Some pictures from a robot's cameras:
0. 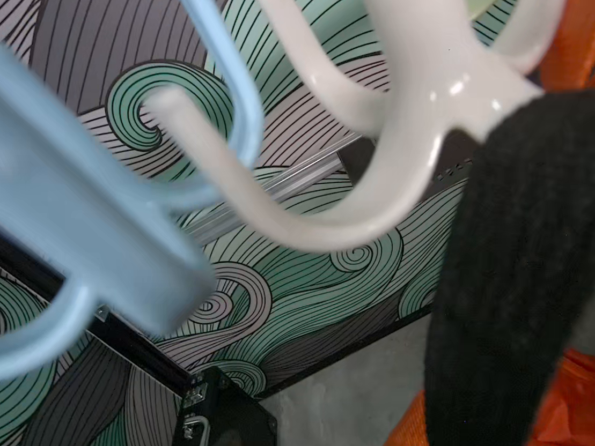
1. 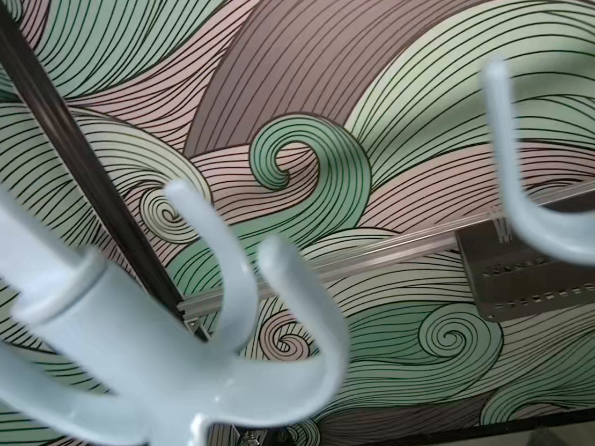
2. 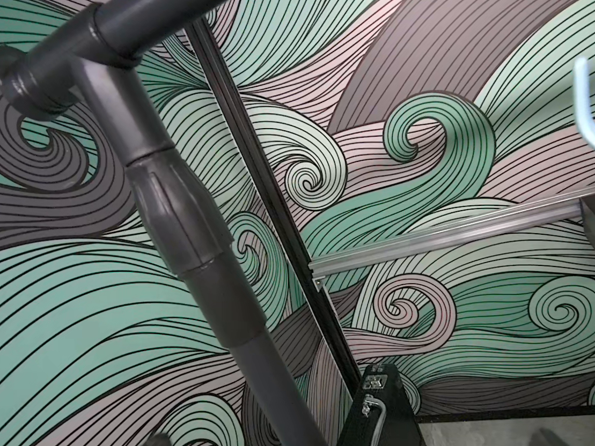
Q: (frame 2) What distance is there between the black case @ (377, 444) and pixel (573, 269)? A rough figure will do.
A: Taking depth into account, the black case @ (377, 444) and pixel (573, 269) are 423 mm apart.
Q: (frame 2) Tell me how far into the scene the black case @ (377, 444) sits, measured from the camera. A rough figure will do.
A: The camera is separated from the black case @ (377, 444) by 491 mm.
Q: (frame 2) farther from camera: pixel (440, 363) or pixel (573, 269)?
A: From the camera's viewpoint, the farther of pixel (440, 363) and pixel (573, 269) is pixel (440, 363).
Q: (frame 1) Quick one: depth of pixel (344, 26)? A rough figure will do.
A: Along the camera's viewing axis, pixel (344, 26) is 458 mm out.
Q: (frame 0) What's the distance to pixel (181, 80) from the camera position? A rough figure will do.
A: The depth at pixel (181, 80) is 523 mm.
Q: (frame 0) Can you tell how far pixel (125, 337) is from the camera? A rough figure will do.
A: From where the picture was taken, pixel (125, 337) is about 697 mm away.
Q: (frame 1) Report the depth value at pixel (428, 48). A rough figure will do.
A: Pixel (428, 48) sits 443 mm from the camera.
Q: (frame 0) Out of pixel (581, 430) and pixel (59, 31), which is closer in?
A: Measured from the camera, the closer of pixel (581, 430) and pixel (59, 31) is pixel (581, 430).
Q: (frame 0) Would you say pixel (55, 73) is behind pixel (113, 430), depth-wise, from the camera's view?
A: No.
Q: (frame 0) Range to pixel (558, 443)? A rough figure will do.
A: Pixel (558, 443) lies at roughly 255 mm from the camera.
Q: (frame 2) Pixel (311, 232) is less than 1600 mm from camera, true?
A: Yes.
